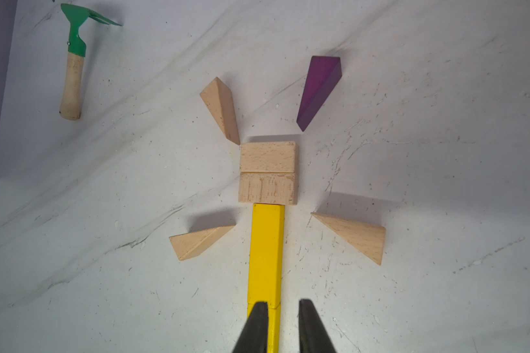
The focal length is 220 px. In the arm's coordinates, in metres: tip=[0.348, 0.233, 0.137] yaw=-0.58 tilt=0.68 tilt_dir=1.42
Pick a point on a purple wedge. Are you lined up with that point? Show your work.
Purple wedge: pixel (319, 91)
Where the gripper would land, going straight down: (322, 264)
Gap right in the image ≈ 0.003 m
Gap up in the image ≈ 0.154 m
Image right, in the arm's axes = (cos(yaw), sin(yaw)) = (cos(-0.58), sin(-0.58)) = (0.836, -0.548)
Image up, in the arm's axes = (-sin(yaw), cos(yaw)) = (0.548, 0.836)
Move = gap right × image right + gap up × image up = 0.003 × (0.836, -0.548) + 0.154 × (0.548, 0.836) = (0.087, 0.127) m
New position = tip + move = (0.348, 0.233) + (0.087, 0.127) = (0.435, 0.360) m
Distance to move = √(0.087² + 0.127²) = 0.154 m
Lined up (within 0.02 m)? 0.154 ≥ 0.02, so no
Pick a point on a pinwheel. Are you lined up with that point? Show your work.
Pinwheel: pixel (268, 157)
Where the gripper would land, going straight down: (322, 264)
Gap right in the image ≈ -0.050 m
Gap up in the image ≈ 0.099 m
Image right, in the arm's axes = (cos(yaw), sin(yaw)) = (cos(-0.58), sin(-0.58)) = (0.836, -0.548)
Image up, in the arm's axes = (-sin(yaw), cos(yaw)) = (0.548, 0.836)
Move = gap right × image right + gap up × image up = -0.050 × (0.836, -0.548) + 0.099 × (0.548, 0.836) = (0.012, 0.110) m
New position = tip + move = (0.348, 0.233) + (0.012, 0.110) = (0.360, 0.343) m
Distance to move = √(0.012² + 0.110²) = 0.111 m
Lined up (within 0.02 m)? 0.111 ≥ 0.02, so no
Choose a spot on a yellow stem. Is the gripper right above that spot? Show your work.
Yellow stem: pixel (265, 254)
Where the gripper would land, going straight down: (322, 264)
Gap right in the image ≈ -0.055 m
Gap up in the image ≈ 0.008 m
Image right, in the arm's axes = (cos(yaw), sin(yaw)) = (cos(-0.58), sin(-0.58)) = (0.836, -0.548)
Image up, in the arm's axes = (-sin(yaw), cos(yaw)) = (0.548, 0.836)
Move = gap right × image right + gap up × image up = -0.055 × (0.836, -0.548) + 0.008 × (0.548, 0.836) = (-0.042, 0.037) m
New position = tip + move = (0.348, 0.233) + (-0.042, 0.037) = (0.306, 0.270) m
Distance to move = √((-0.042)² + 0.037²) = 0.056 m
Lined up (within 0.02 m)? 0.056 ≥ 0.02, so no
